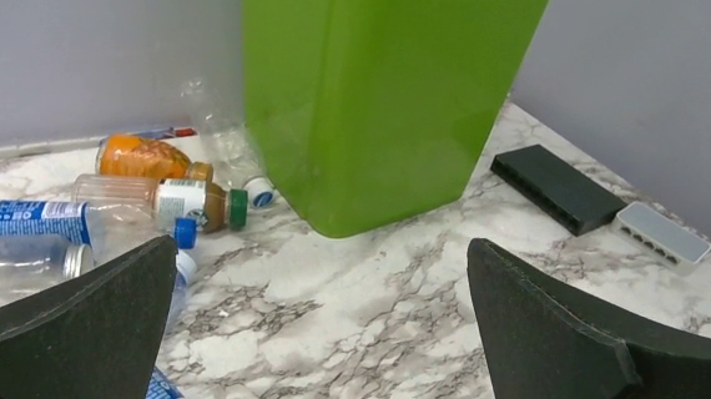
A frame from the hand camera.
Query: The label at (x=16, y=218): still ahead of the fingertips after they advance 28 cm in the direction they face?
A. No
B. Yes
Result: A
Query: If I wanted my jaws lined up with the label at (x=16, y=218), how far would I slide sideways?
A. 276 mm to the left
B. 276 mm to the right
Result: A
